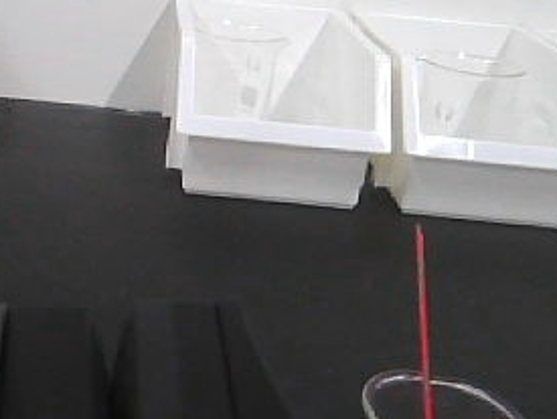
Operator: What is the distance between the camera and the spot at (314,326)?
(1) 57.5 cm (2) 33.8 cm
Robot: 1
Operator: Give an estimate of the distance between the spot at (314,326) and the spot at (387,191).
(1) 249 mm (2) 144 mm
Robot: 1
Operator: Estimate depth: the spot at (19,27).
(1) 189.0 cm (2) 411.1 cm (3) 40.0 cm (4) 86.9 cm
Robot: 4
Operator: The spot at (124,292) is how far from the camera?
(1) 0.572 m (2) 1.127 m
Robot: 1
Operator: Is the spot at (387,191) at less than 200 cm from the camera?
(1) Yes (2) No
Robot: 1
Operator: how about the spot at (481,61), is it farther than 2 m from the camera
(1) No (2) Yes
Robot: 1
